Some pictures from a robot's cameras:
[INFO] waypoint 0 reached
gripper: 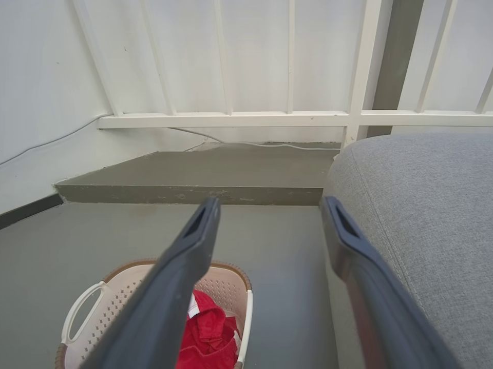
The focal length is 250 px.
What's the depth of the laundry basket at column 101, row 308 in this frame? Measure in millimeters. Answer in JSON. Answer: {"estimate_mm": 458}
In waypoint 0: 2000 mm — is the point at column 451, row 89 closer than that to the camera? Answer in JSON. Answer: {"estimate": true}
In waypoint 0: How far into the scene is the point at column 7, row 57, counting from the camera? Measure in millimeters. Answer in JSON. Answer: {"estimate_mm": 670}
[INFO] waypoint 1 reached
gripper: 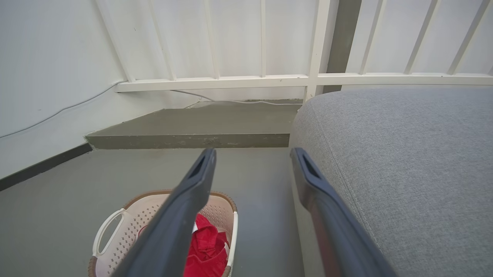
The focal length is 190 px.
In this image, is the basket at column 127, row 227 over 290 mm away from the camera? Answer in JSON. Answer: {"estimate": true}
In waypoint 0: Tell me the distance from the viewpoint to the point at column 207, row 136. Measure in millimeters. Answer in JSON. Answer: {"estimate_mm": 1058}
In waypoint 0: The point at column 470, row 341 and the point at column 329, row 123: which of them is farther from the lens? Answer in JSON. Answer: {"estimate": "point at column 329, row 123"}
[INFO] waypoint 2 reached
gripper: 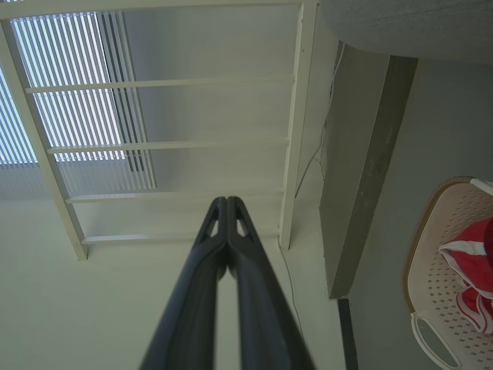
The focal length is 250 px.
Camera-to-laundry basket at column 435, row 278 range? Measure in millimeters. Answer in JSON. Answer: {"estimate_mm": 484}
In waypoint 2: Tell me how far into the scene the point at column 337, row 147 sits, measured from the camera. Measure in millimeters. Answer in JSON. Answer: {"estimate_mm": 927}
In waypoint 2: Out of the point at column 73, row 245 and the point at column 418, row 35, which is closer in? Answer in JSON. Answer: {"estimate": "point at column 418, row 35"}
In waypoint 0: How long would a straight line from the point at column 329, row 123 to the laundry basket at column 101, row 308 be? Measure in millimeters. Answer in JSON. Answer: {"estimate_mm": 738}
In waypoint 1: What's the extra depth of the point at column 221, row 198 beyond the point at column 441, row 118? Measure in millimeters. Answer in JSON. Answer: {"estimate_mm": 164}
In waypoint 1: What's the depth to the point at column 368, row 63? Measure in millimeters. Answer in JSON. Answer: {"estimate_mm": 722}
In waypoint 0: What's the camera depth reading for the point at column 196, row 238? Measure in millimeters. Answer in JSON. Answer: {"estimate_mm": 83}
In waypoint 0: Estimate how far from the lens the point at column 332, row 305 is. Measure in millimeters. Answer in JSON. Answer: {"estimate_mm": 402}
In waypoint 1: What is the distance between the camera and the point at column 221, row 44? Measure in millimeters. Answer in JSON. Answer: {"estimate_mm": 922}
